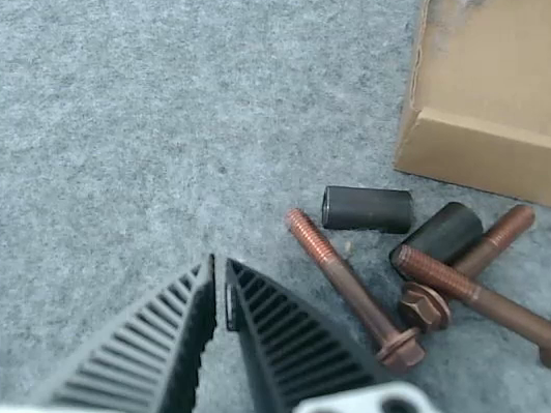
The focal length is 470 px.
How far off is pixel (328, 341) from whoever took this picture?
approximately 97 mm
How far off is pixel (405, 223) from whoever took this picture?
approximately 178 mm
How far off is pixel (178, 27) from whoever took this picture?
approximately 239 mm
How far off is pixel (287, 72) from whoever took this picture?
approximately 225 mm
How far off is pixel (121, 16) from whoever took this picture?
approximately 245 mm
